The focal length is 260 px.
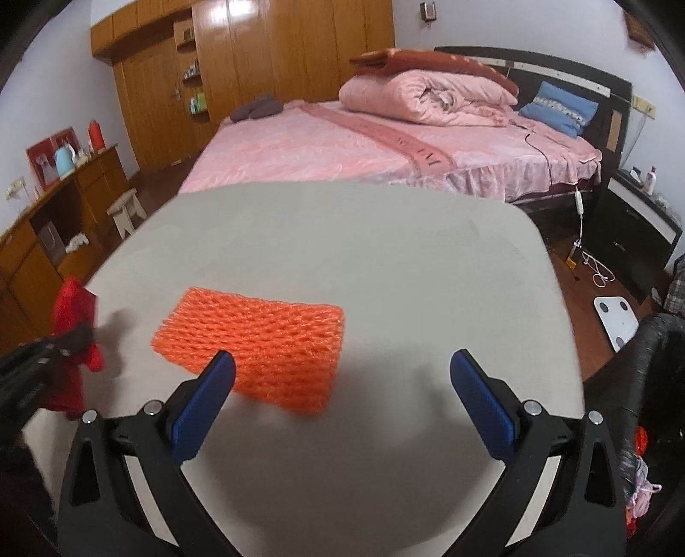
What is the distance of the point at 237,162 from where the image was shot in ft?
2.105

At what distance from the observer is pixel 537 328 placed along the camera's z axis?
0.152 m

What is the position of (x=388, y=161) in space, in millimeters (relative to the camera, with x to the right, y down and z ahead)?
(106, -283, 571)

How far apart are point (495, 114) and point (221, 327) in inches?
51.86

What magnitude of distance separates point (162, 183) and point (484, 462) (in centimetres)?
320.7

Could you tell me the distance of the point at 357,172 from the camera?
1.796ft

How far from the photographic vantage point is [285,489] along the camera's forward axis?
3.90 inches

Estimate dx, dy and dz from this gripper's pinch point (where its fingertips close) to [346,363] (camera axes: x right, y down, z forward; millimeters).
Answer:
(0, 13, 23)

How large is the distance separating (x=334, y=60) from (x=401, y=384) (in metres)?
3.276

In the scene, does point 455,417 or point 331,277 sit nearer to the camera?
point 455,417

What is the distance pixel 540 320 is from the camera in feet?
0.513

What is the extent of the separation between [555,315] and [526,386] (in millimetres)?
77

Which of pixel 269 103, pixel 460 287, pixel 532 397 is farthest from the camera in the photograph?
pixel 269 103

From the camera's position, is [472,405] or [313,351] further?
[313,351]

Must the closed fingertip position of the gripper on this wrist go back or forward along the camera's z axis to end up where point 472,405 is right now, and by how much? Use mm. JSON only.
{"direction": "back", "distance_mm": 43}

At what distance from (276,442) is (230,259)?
0.175 meters

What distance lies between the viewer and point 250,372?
13.8cm

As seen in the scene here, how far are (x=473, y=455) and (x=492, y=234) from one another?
206 mm

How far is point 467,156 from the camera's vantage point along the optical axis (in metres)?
0.617

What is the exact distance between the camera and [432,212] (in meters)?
0.260

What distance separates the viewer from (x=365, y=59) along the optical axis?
0.803 metres

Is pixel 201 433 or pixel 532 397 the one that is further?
pixel 532 397

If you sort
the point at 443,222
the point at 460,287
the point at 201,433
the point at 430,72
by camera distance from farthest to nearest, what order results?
the point at 430,72, the point at 443,222, the point at 460,287, the point at 201,433

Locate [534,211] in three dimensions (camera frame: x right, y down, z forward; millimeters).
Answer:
(731, -266, 784)

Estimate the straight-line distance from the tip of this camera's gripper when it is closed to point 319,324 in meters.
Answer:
0.032

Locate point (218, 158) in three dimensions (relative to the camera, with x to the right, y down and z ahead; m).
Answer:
(-0.405, -0.398, 0.713)

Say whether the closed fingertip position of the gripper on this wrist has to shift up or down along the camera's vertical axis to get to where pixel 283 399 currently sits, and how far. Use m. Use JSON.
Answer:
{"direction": "down", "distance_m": 0.028}
